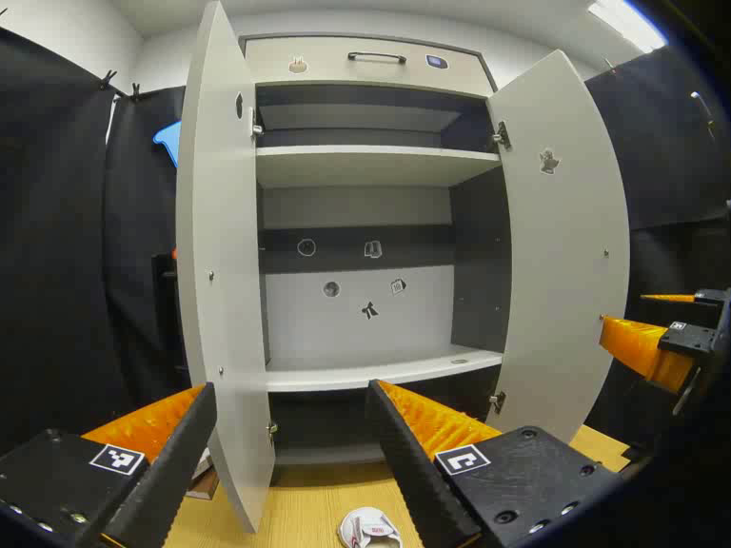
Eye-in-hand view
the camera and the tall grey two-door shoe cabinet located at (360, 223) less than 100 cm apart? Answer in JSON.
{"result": true}
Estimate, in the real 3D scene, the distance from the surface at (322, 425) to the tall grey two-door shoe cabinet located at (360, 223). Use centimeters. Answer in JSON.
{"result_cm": 54.4}
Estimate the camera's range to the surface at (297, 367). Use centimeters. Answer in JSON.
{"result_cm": 59.8}
